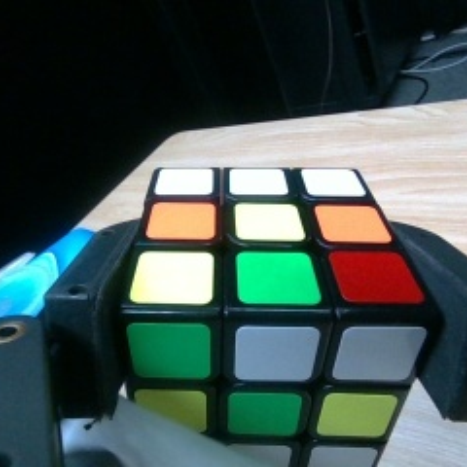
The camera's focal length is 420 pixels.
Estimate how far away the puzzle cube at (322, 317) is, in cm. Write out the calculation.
Physical span ≈ 5.6 cm
Edges: (121, 317), (438, 317)
Apparent span = 438 - 121 = 317 px
Distance from the camera = focal length × physical span / apparent span = 420 × 5.6 / 317 = 7.4 cm
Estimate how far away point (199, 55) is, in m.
1.486
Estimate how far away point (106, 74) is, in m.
1.198
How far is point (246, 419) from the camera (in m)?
0.086
